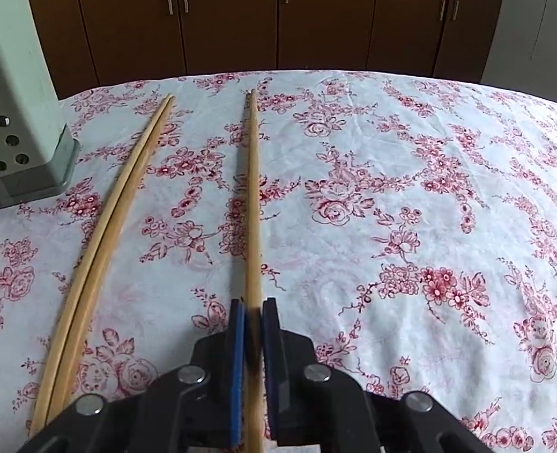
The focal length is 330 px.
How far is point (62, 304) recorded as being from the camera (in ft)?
0.413

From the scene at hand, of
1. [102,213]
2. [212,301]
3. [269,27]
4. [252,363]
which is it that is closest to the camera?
[252,363]

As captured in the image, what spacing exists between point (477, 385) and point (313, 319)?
81 millimetres

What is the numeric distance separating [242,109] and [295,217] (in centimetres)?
11.4

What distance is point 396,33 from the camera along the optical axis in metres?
1.227

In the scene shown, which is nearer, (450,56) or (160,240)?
(160,240)

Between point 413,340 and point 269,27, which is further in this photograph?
point 269,27

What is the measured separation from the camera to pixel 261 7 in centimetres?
106.8

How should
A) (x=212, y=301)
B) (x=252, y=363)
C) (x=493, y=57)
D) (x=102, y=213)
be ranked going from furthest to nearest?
(x=493, y=57) > (x=102, y=213) > (x=212, y=301) > (x=252, y=363)

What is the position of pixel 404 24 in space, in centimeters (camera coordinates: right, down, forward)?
(58.0, -89.3, 119.7)

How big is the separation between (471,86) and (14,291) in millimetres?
467

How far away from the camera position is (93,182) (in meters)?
0.179

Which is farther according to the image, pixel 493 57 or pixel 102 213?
pixel 493 57

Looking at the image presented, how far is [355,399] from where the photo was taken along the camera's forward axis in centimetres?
6.7

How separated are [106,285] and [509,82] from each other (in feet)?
6.165

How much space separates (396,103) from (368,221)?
0.151 m

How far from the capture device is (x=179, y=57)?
3.796 ft

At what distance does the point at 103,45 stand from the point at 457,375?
1.407m

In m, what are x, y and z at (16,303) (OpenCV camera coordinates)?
(-0.129, 0.038, 0.122)

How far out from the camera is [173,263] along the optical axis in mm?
146

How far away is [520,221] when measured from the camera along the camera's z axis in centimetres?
17.8

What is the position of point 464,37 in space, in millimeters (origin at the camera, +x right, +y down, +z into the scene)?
(949, -936, 1254)

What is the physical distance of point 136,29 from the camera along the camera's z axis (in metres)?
1.011
